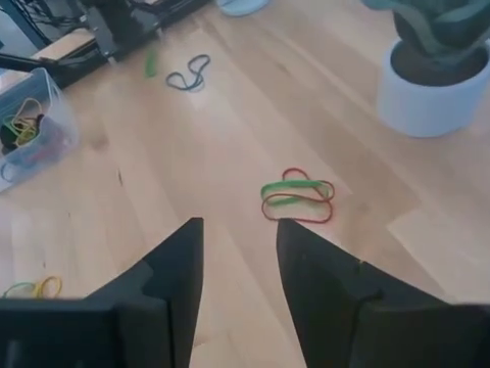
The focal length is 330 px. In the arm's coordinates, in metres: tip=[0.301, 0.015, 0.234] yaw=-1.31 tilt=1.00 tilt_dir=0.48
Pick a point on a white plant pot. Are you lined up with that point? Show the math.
White plant pot: pixel (427, 111)
Spot straight below the gripper: (310, 349)
Offset right in the image: about 0.156 m
Offset up in the image: about 0.205 m
Image right, in the arm's axes = (cos(yaw), sin(yaw)) = (cos(-1.31), sin(-1.31)) = (0.258, -0.966)
Image up, in the arm's axes = (-sin(yaw), cos(yaw)) = (0.966, 0.258)
Move = offset right * image right + offset up * image up = 0.156 * (0.258, -0.966) + 0.205 * (0.966, 0.258) = (0.238, -0.098) m
Goal = tip + move = (0.301, 0.015) + (0.238, -0.098) = (0.539, -0.083) m
Distance to move = sqrt(0.238^2 + (-0.098)^2) = 0.257 m
Lined up (within 0.02 m)? 0.257 >= 0.02, so no
